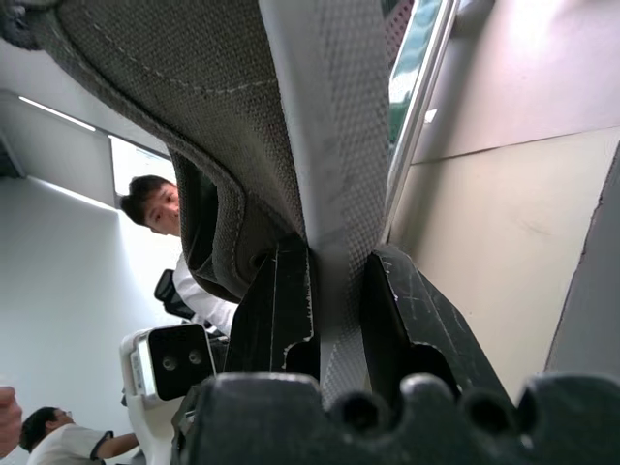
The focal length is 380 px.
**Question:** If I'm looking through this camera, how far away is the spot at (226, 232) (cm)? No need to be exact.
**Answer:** 11 cm or so.

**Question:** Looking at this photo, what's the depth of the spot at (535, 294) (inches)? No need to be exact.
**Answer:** I'd estimate 11 in.

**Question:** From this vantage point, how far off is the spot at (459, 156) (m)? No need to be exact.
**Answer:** That's 0.44 m.

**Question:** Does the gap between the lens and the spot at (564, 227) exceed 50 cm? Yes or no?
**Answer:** no

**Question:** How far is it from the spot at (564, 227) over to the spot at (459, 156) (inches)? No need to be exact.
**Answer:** About 7 in apart.

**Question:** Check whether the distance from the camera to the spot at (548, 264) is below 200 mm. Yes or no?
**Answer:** no

